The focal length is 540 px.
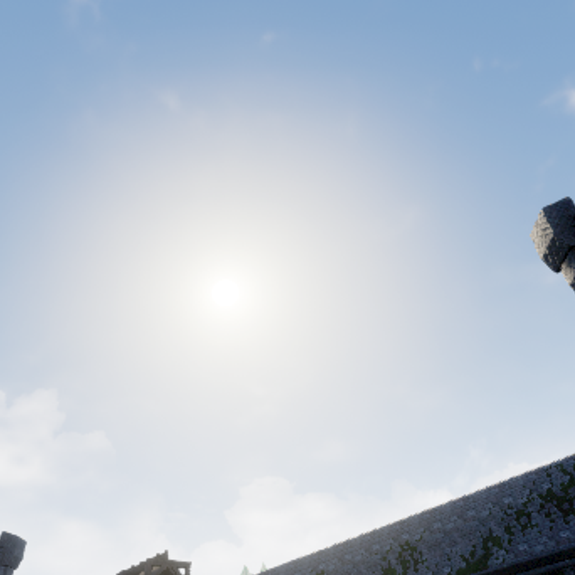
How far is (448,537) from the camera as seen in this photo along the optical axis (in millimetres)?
19378

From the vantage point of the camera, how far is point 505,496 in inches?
721

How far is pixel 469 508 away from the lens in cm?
1914

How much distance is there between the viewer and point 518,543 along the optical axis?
57.2 feet

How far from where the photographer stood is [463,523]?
1912cm

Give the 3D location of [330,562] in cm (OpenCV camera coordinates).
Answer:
(197, 1150, 2294)

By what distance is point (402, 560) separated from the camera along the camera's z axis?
20.4 metres

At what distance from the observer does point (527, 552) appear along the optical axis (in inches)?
674

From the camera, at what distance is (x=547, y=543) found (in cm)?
1675

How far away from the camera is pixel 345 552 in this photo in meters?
22.6
